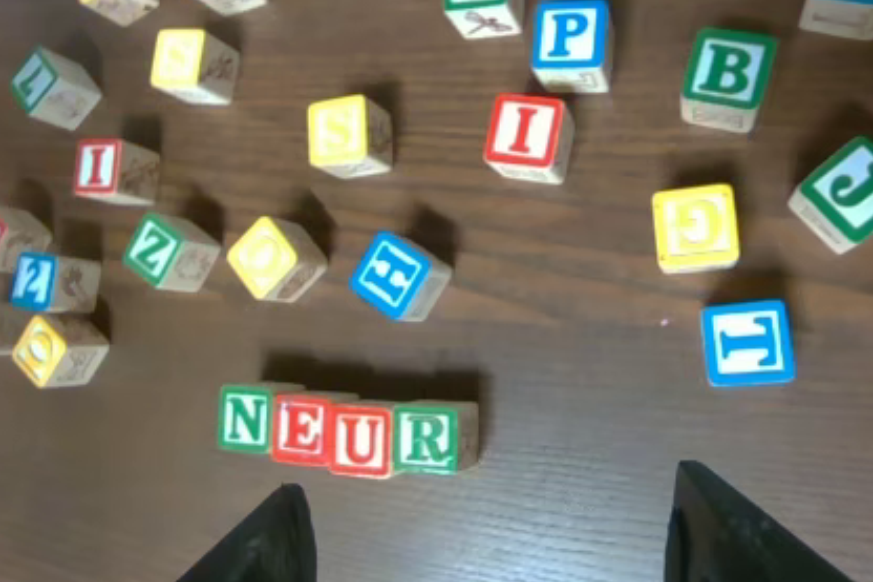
Q: If the blue-framed block at x=775, y=341 were slid to the green-faced cube at x=859, y=190, which way would it move in the image, down or up?
A: Up
Q: Would moving the gripper to the right take it toward the green-faced cube at x=859, y=190?
A: Yes
Q: To get to the green-faced cube at x=859, y=190, must the yellow block at x=691, y=211 move right or left in the picture?
A: Right
Q: From the blue-framed block at x=775, y=341, is the gripper toward the right or left edge of the image?
A: Left
Q: Say whether the yellow block at x=691, y=211 appears up or down from the blue-framed block at x=775, y=341 in the image.
A: Up
